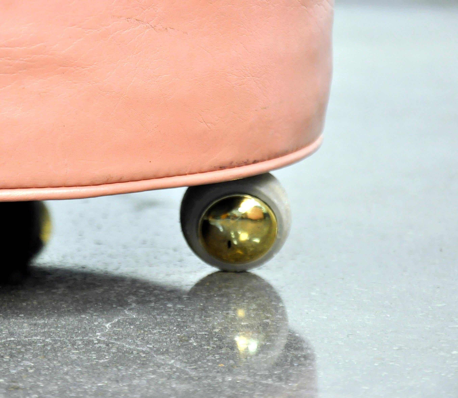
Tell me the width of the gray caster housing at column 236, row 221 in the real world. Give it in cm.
5.0 centimeters

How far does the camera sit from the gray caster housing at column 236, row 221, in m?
0.476 meters

